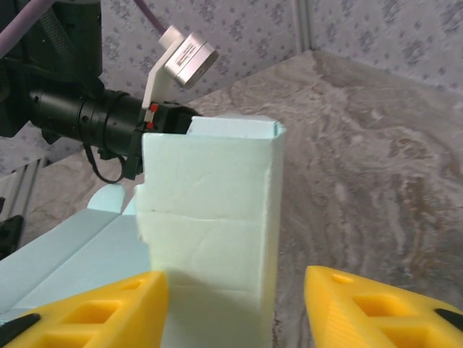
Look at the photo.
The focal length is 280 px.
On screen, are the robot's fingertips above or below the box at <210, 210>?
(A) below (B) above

(A) below

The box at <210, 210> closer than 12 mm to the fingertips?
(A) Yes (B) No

(B) No

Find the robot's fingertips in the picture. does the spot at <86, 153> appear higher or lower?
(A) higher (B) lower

(A) higher

